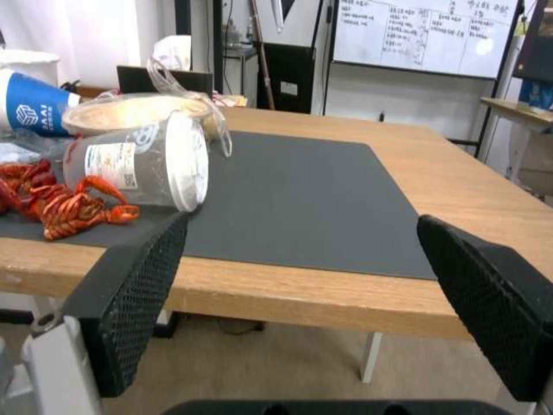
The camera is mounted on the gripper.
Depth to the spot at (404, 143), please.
24.1 inches.
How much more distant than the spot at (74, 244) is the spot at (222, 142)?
8.6 inches.
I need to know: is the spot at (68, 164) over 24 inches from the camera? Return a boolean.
False
